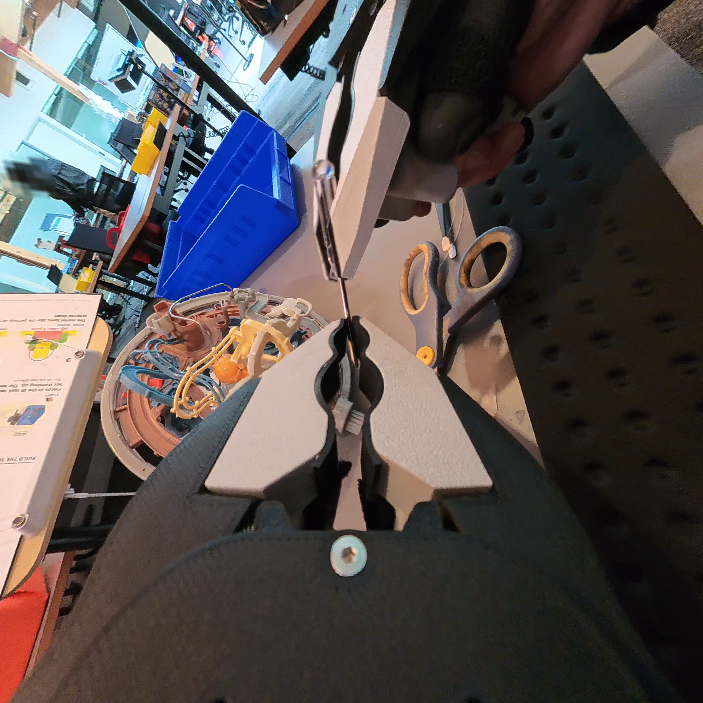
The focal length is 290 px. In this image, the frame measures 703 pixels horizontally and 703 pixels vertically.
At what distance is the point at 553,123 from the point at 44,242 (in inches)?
217.47

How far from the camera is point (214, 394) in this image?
0.23 metres

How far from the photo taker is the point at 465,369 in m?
0.23

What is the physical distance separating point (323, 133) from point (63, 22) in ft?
26.96

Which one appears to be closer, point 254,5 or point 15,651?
point 15,651

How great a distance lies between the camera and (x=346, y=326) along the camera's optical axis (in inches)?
5.15

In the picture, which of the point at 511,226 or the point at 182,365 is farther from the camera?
the point at 182,365

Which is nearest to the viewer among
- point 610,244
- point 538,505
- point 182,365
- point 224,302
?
point 538,505

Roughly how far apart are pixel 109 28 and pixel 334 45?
632.5 cm

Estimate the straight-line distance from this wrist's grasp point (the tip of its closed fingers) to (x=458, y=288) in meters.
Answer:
0.11

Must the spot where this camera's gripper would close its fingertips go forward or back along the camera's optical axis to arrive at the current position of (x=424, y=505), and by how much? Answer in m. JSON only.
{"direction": "back", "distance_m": 0.092}

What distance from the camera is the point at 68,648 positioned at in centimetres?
4.3

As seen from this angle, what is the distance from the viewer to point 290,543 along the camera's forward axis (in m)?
0.05

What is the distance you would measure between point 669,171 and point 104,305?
5.78 m

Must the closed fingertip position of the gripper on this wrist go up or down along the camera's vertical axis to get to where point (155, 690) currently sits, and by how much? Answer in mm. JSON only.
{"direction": "down", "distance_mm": 58}

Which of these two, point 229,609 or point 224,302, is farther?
point 224,302

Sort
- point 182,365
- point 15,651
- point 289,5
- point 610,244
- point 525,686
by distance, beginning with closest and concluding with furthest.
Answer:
point 525,686
point 610,244
point 182,365
point 15,651
point 289,5

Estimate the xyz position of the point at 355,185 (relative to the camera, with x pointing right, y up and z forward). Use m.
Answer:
(0.002, 0.066, 0.116)

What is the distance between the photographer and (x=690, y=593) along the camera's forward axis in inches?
4.66

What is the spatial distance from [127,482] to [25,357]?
42.19 inches

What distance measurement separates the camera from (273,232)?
0.46 meters

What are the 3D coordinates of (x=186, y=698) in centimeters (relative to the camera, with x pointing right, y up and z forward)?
(-2.0, -4.3, 3.6)

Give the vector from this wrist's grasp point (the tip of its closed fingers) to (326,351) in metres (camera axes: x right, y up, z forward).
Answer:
(-0.009, -0.016, -0.045)

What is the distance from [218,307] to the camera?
0.31m

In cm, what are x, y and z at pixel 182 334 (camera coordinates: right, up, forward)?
(-15.9, 1.6, 27.8)

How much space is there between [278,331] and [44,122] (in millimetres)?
7599

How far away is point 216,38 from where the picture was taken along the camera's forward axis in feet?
14.31
